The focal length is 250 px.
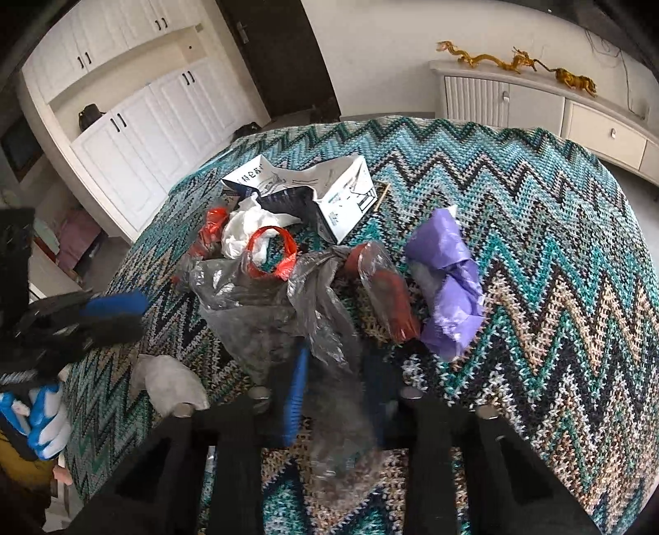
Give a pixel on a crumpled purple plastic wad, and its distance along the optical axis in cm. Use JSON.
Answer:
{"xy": [448, 288], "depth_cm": 10.0}

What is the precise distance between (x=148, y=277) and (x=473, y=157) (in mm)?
357

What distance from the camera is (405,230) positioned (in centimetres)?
16.3

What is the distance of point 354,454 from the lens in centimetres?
9.6

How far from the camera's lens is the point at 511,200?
152mm

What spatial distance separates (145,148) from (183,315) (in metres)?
1.887

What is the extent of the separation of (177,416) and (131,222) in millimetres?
1918

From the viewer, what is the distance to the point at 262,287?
14.6 cm

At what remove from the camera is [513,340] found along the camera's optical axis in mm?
102

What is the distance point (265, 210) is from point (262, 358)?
10.2 cm

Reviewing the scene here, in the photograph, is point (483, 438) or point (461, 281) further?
point (461, 281)

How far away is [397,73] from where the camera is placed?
992 mm

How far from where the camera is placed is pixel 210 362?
146mm

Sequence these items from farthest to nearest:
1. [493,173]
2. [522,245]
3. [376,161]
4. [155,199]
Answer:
[155,199] > [376,161] > [493,173] > [522,245]

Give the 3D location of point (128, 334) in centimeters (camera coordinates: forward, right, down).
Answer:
(11.0, -12.0, 3.2)

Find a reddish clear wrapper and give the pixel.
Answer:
(387, 288)

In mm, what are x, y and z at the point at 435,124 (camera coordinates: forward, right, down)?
(236, 116, -179)

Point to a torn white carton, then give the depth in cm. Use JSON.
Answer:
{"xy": [329, 193], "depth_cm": 14.8}

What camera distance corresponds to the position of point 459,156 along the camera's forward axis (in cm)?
19.7

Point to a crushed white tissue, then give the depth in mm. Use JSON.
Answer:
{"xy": [243, 230], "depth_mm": 163}

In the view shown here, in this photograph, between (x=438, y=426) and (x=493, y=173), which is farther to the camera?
(x=493, y=173)

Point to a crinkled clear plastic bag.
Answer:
(263,300)
